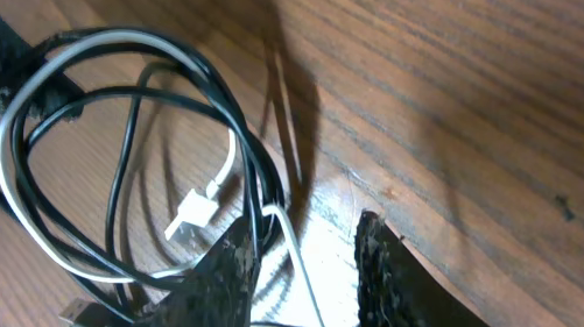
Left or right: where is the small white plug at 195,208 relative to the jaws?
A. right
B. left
B
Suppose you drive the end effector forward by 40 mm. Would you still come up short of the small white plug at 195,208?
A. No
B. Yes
B
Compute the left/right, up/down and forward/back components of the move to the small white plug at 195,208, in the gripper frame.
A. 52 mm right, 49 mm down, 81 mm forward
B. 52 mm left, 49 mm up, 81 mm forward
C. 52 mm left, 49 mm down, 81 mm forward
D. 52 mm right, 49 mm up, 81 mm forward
C
